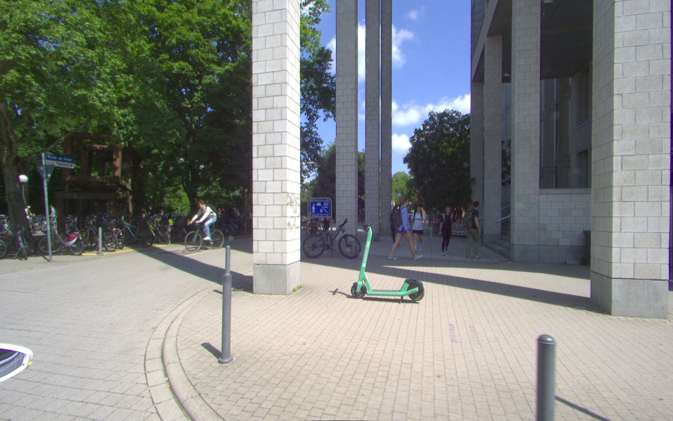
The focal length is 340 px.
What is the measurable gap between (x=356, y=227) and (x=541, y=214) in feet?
17.8

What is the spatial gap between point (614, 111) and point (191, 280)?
7.86 m

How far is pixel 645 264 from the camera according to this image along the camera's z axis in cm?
456

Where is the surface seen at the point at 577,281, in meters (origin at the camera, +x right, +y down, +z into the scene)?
(4.83, 1.25, 6.92)

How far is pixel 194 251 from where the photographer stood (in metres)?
11.8

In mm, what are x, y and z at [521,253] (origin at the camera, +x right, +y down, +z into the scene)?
(5334, 1015, 9969)

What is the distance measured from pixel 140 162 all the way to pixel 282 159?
1770 centimetres

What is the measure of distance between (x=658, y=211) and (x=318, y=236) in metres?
17.1

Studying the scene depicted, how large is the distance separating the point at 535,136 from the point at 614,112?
557 centimetres

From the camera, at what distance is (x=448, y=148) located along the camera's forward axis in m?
26.0

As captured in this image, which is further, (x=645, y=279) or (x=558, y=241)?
(x=558, y=241)

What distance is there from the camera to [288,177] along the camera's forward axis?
5.90 meters

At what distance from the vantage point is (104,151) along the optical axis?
1788 cm

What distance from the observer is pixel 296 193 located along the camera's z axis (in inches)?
245

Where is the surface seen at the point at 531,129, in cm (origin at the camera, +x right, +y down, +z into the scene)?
(560, -242, 987)

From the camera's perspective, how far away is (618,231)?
4654 mm

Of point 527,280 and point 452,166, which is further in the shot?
point 452,166

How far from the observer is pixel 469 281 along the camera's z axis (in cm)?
680

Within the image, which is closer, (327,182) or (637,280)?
(637,280)

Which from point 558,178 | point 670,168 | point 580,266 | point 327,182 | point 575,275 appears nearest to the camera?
point 670,168

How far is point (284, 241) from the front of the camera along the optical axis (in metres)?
5.89

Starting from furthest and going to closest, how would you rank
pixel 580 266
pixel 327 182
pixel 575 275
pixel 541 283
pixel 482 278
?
1. pixel 327 182
2. pixel 580 266
3. pixel 575 275
4. pixel 482 278
5. pixel 541 283

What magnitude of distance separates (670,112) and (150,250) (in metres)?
13.3
